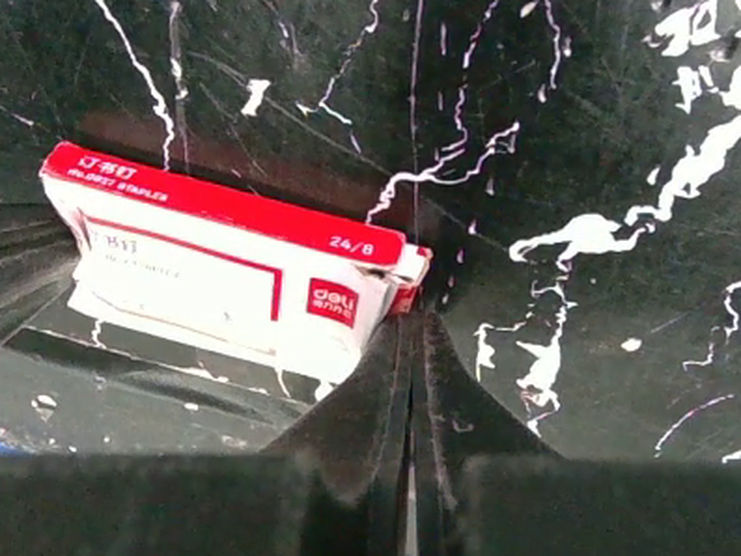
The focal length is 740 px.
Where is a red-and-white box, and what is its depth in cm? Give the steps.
Pixel: (189, 262)
Edges: (72, 228), (387, 313)
Size in pixels = sqrt((387 - 72)^2 + (313 - 228)^2) = 326 px
Real size: about 6.3 cm
Depth = focal length * real size / size in pixels = 740 * 6.3 / 326 = 14.3 cm
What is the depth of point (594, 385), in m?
0.158
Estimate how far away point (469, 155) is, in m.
0.124
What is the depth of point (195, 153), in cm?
13.7
